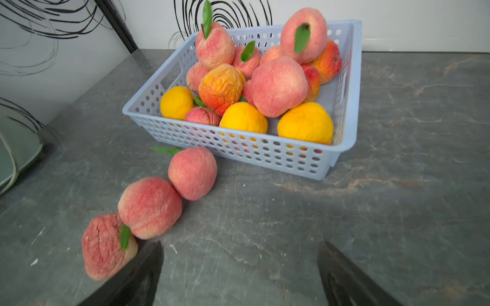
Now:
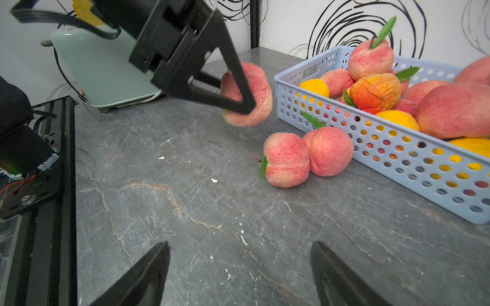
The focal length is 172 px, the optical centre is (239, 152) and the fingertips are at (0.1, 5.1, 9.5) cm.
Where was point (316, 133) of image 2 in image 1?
[171, 165]
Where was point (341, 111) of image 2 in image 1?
[189, 126]
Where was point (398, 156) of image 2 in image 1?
[249, 150]
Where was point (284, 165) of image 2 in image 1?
[140, 223]
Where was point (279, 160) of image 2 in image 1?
[132, 222]
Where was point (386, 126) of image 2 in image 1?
[224, 132]
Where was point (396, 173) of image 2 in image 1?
[258, 161]
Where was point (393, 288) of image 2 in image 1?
[264, 285]
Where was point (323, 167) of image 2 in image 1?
[191, 194]
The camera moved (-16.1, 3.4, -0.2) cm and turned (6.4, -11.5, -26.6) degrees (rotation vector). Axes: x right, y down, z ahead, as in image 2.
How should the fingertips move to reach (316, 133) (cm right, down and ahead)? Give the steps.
Same point in image 1: (171, 165)
Lens distortion: small
Without the rotation = (171, 165) rotated by (-6.4, 11.5, 26.6) degrees = (204, 160)
Parallax in x = 204 - 316 = -112 px
Pixels from centre = 204 - 239 = -35 px
Depth = (focal length × move right - pixels from centre × move ahead) / parallax = (172 × (-16.1) - (-35) × (-0.2)) / (-112) = (-2769.2 - 7) / (-112) = -2776.2 / (-112) = 24.8 cm
Right of the camera ≈ 11.1 cm
Down from the camera ≈ -2.5 cm
From the fingertips = (right, down, depth) - fingertips = (11.1, -2.5, 24.8) - (0.1, 5.1, 9.5) = (11.0, -7.6, 15.3) cm
Is that point where the fingertips would close? no
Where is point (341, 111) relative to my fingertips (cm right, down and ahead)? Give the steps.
Same point in image 1: (189, 126)
Lens distortion: small
Without the rotation = (189, 126) rotated by (-6.4, 11.5, 26.6) degrees = (236, 134)
Parallax in x = 236 - 341 = -105 px
Pixels from centre = 236 - 239 = -3 px
Depth = (focal length × move right - pixels from centre × move ahead) / parallax = (172 × (-16.1) - (-3) × (-0.2)) / (-105) = (-2769.2 - 0.6) / (-105) = -2769.8 / (-105) = 26.4 cm
Right of the camera ≈ 15.6 cm
Down from the camera ≈ -5.9 cm
From the fingertips = (right, down, depth) - fingertips = (15.6, -5.9, 26.4) - (0.1, 5.1, 9.5) = (15.5, -11.0, 16.9) cm
Is that point where the fingertips would close? no
